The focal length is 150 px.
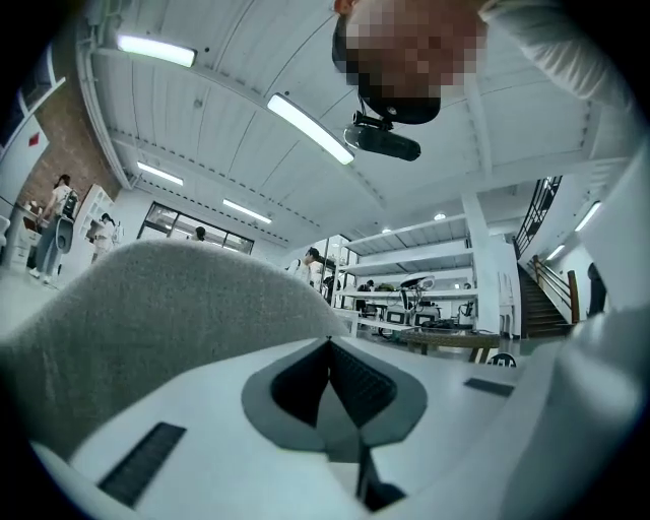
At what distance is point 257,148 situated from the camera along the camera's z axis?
6.534 ft

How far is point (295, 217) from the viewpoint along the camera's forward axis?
3802mm

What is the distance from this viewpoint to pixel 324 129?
136.1 cm

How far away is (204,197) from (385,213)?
4.552 metres

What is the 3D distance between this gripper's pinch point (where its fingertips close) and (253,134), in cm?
271.4

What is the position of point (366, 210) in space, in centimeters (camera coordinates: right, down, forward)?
(86.9, -107.2, 319.1)

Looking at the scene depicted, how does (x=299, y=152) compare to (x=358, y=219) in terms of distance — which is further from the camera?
(x=358, y=219)

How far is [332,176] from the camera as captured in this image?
2.431 meters

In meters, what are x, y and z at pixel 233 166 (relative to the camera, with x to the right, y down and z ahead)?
(-1.727, -1.747, 2.329)

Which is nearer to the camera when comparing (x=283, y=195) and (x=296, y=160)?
(x=296, y=160)

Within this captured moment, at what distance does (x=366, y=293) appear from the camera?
1985mm

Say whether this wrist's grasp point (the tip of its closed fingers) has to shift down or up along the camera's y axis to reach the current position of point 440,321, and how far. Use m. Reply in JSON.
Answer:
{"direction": "down", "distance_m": 0.561}

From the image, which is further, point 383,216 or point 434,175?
point 383,216

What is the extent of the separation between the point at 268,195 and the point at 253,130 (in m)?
1.525

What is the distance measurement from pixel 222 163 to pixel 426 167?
3466 millimetres

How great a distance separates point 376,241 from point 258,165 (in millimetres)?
2401

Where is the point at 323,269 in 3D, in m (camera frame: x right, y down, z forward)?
(-0.121, 0.443, 6.890)

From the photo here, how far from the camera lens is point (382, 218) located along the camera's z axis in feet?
10.904

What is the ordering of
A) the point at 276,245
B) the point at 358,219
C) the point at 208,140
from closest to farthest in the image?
the point at 208,140 → the point at 358,219 → the point at 276,245

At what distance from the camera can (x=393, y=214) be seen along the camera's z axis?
2.885m

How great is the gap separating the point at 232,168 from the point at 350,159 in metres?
2.256

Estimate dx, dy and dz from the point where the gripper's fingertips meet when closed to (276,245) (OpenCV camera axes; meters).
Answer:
(-1.694, -0.554, 4.968)

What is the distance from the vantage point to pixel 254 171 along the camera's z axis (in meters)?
2.458

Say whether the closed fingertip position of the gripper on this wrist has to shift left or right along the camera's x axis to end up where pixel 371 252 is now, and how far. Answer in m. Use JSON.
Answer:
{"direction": "right", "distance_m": 0.823}

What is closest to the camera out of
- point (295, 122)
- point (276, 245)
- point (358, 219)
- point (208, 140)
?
point (295, 122)

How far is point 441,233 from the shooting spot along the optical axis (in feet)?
5.675

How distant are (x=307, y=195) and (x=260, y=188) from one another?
1015 mm
